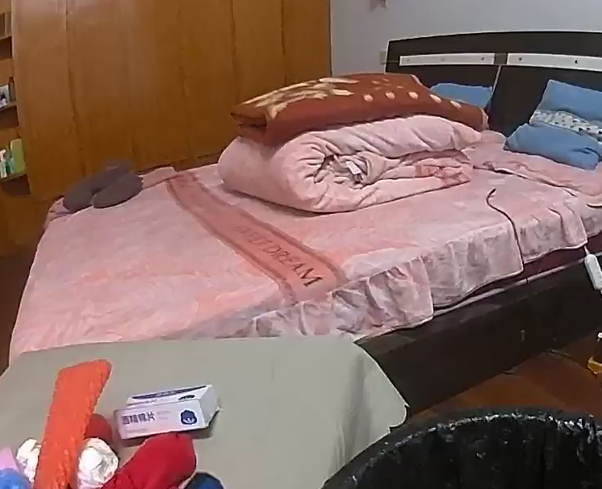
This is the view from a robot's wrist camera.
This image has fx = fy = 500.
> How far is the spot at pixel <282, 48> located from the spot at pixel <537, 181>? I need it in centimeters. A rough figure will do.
257 centimeters
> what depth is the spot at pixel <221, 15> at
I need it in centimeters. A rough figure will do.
327 centimeters
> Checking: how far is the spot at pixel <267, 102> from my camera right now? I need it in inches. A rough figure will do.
56 inches
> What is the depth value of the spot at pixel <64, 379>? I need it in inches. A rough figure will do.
18 inches
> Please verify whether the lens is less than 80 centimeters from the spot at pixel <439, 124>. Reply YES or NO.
NO
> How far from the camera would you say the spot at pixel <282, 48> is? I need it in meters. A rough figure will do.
3.52 meters
